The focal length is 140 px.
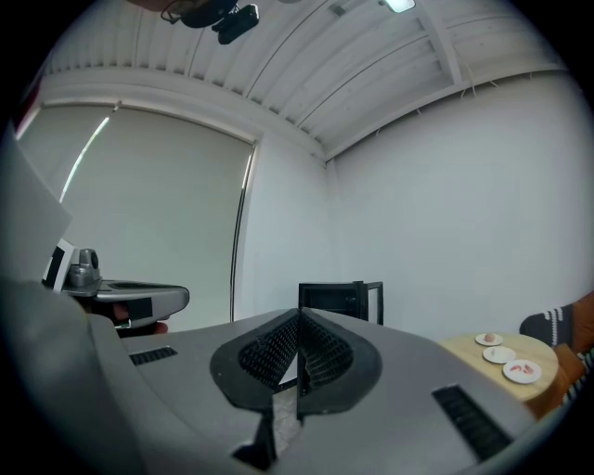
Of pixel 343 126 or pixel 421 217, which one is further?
pixel 343 126

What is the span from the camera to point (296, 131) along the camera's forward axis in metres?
1.579

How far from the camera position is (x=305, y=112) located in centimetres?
139.3

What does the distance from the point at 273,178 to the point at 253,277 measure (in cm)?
96.4

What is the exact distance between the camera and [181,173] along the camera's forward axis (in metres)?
0.981

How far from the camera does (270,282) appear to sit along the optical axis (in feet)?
3.736

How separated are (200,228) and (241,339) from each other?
1298 millimetres

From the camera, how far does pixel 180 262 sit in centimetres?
92.6

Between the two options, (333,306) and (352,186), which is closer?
(333,306)

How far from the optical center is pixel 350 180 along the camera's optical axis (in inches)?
67.55

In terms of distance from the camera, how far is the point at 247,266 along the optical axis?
1.038m

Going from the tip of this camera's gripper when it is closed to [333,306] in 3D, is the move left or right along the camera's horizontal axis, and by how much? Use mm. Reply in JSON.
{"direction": "right", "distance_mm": 244}

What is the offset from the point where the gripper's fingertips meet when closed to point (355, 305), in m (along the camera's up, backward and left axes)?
(-0.387, -0.712, -0.373)

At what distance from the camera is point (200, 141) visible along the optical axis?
109.6 cm

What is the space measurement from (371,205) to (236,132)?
5.701ft

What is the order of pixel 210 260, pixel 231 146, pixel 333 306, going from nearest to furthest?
1. pixel 333 306
2. pixel 210 260
3. pixel 231 146

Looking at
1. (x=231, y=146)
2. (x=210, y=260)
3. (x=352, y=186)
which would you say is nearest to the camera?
(x=210, y=260)

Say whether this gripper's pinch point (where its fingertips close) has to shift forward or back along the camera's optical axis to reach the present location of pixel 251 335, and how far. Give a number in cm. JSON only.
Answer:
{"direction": "back", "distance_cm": 4.1}

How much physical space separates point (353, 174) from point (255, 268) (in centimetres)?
163.5

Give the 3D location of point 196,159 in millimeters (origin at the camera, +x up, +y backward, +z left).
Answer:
(759, -1070, 982)

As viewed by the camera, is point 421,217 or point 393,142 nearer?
point 421,217

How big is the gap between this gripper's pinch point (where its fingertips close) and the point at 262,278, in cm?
107.2

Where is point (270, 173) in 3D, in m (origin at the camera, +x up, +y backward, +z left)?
(0.645, -1.330, 0.280)

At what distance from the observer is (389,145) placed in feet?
4.325

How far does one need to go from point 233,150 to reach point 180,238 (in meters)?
1.070

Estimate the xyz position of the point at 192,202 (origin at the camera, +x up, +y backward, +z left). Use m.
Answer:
(0.307, -1.039, 0.925)

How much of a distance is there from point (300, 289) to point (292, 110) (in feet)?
6.448
